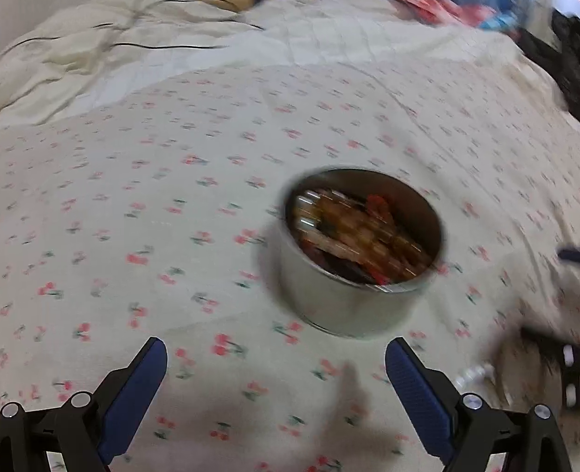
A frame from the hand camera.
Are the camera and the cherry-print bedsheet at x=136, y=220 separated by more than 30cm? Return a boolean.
False

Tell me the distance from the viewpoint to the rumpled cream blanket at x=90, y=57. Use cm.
42cm.

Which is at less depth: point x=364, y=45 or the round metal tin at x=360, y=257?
The round metal tin at x=360, y=257.

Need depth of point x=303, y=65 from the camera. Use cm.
42cm.

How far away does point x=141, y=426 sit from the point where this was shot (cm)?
12cm.

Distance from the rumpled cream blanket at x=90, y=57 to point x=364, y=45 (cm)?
58cm.

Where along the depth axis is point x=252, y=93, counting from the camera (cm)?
33cm.

